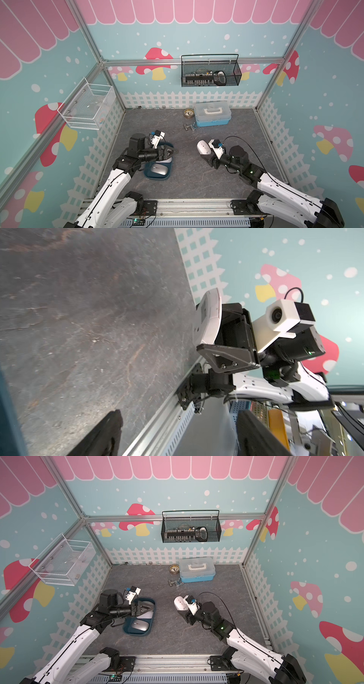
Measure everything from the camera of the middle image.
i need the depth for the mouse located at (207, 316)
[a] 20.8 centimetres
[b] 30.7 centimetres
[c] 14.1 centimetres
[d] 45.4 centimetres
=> [a]
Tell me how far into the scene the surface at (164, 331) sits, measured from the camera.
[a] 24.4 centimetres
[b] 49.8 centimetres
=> [b]
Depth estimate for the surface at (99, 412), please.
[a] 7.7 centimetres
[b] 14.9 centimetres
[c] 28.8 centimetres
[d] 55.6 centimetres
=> [c]
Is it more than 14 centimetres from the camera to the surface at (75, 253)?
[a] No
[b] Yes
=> [b]
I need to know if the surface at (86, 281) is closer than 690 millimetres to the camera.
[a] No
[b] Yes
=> [b]
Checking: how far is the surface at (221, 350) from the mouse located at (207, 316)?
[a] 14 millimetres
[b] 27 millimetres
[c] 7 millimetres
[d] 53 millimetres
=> [d]
